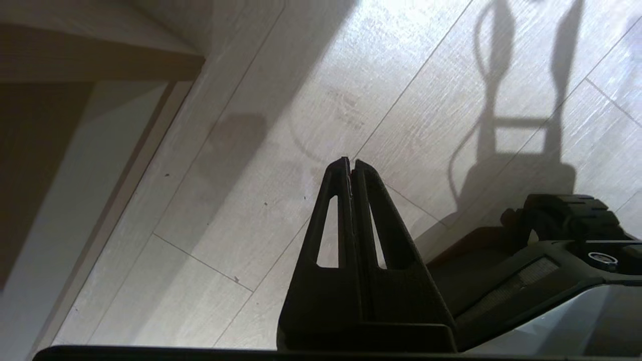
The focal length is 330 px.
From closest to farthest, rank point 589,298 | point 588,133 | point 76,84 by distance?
point 589,298
point 76,84
point 588,133

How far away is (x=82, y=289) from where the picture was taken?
56.1 centimetres

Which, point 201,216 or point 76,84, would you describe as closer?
point 76,84

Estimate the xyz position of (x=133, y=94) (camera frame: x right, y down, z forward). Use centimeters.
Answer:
(-22.7, -10.8, 38.9)

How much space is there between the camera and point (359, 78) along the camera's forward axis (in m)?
0.455

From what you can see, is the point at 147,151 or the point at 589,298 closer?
the point at 589,298

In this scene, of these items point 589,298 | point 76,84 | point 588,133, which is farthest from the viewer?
point 588,133

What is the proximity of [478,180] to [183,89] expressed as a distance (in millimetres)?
449

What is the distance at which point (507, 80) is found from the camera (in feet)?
1.488

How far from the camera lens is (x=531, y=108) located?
1.527 ft

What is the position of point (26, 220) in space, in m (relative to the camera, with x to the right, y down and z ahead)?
(-0.424, 0.053, 0.459)

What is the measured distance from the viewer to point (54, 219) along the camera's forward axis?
46.1cm

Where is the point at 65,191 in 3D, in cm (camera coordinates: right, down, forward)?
(-35.2, 1.1, 44.1)

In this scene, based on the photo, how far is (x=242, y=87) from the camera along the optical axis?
0.460 meters

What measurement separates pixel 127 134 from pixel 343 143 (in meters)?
0.288

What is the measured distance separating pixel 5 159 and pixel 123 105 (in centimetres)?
18.5

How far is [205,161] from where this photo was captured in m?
0.496

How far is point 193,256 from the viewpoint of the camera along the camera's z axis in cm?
54.9

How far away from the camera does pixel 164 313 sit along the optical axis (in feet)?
1.936

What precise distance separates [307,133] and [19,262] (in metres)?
0.483

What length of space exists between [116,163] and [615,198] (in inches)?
29.08

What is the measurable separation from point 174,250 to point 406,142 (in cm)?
41.7
